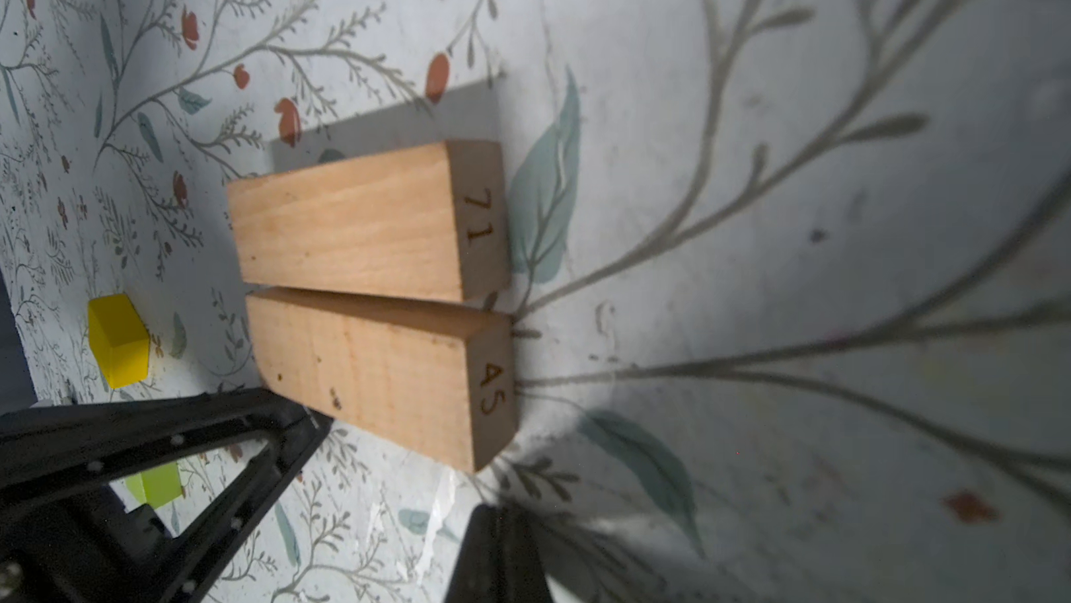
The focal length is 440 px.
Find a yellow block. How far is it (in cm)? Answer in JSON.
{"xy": [115, 327], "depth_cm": 20.8}
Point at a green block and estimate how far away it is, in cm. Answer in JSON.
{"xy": [155, 487], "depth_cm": 21.9}
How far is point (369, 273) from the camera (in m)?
0.085
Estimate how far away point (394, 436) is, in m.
0.090
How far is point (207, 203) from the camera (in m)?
0.151
